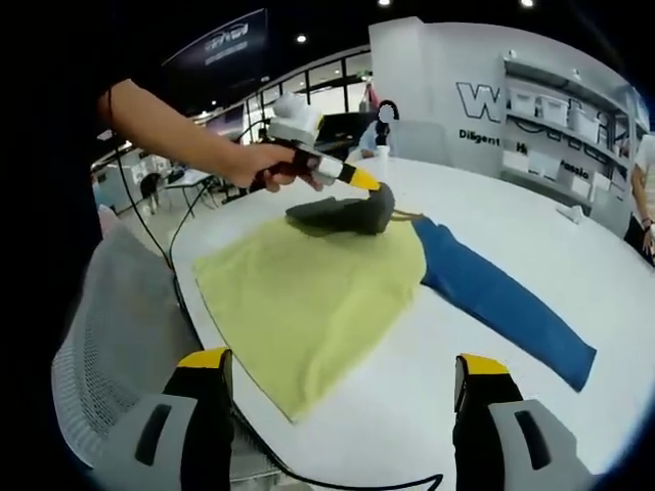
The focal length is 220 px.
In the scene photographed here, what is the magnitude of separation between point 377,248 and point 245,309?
9.01 inches

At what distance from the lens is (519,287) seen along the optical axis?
0.806 ft

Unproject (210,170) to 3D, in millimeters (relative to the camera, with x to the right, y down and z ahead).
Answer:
(-199, -131, 273)

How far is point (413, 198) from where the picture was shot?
559 mm

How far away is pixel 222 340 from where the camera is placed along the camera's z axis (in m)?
0.226

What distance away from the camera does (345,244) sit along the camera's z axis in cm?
37.4

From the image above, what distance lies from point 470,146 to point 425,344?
2.693m

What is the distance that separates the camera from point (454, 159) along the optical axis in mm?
2196

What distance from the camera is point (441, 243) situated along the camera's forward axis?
353mm

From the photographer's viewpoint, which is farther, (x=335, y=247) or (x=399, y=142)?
(x=399, y=142)

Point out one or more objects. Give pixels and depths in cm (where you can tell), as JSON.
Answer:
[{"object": "blue sleeve", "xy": [500, 297], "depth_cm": 23.9}, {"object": "black sleeve", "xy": [337, 215], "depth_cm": 44.8}, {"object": "grey mesh chair", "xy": [113, 338]}, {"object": "black cable", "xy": [341, 487]}]

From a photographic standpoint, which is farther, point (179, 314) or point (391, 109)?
point (391, 109)

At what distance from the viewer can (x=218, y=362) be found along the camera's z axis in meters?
0.080

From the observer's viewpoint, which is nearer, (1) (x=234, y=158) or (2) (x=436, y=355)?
(2) (x=436, y=355)

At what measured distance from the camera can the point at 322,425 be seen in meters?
0.144

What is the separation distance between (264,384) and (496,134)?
2826 mm

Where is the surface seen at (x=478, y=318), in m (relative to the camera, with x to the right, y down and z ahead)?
(0.172, 0.079, 0.220)

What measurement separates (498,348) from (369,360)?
151 millimetres
